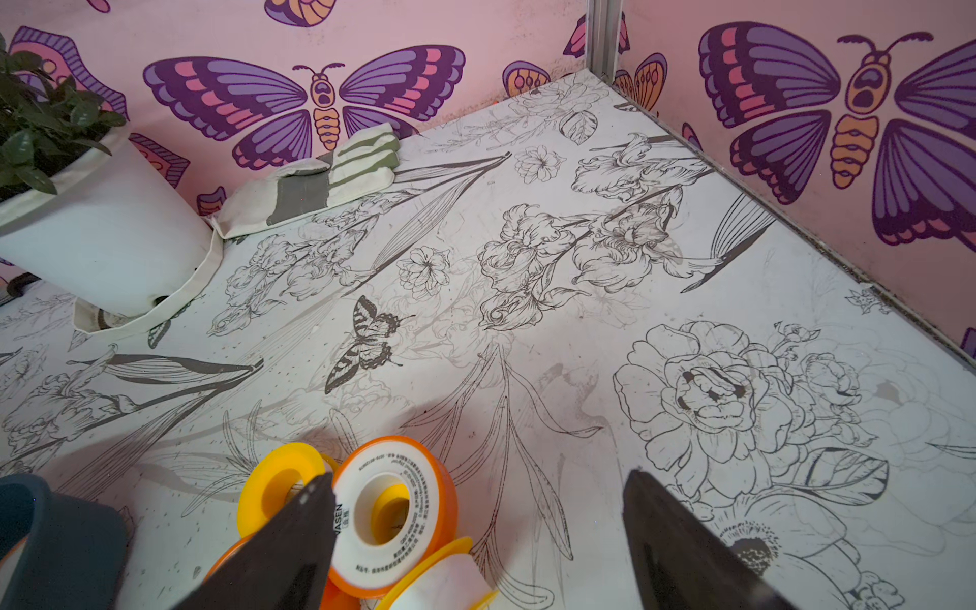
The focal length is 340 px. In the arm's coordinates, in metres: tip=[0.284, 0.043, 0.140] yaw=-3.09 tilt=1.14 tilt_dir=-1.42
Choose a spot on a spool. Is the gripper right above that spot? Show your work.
Spool: at (384, 530)
Spot straight below the gripper: (530, 544)
Gap right in the picture ≈ -0.086 m
Gap up in the picture ≈ 0.006 m
Picture right, in the arm's axes = (cos(yaw), sin(yaw)) = (cos(-3.09), sin(-3.09)) = (-0.999, -0.052)
Picture up, in the arm's axes = (-sin(yaw), cos(yaw)) = (0.052, -0.999)
Move = gap right · picture right + gap up · picture up = -0.086 · (-0.999, -0.052) + 0.006 · (0.052, -0.999) = (0.086, -0.002) m
Target = tip + move = (0.284, 0.043) + (0.086, -0.002) = (0.370, 0.041) m
Length of the move = √(0.086² + (-0.002)²) = 0.086 m
Lined up (within 0.02 m)? 0.086 ≥ 0.02, so no
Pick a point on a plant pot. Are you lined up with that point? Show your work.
Plant pot: at (113, 238)
Spot straight below the gripper: (530, 544)
Gap right in the picture ≈ -0.363 m
Gap up in the picture ≈ 0.219 m
Picture right, in the arm's axes = (cos(yaw), sin(yaw)) = (cos(-3.09), sin(-3.09)) = (-0.999, -0.052)
Picture up, in the arm's axes = (-sin(yaw), cos(yaw)) = (0.052, -0.999)
Move = gap right · picture right + gap up · picture up = -0.363 · (-0.999, -0.052) + 0.219 · (0.052, -0.999) = (0.374, -0.200) m
Target = tip + move = (0.284, 0.043) + (0.374, -0.200) = (0.658, -0.157) m
Length of the move = √(0.374² + (-0.200)²) = 0.424 m
Lined up (within 0.02 m)? 0.424 ≥ 0.02, so no
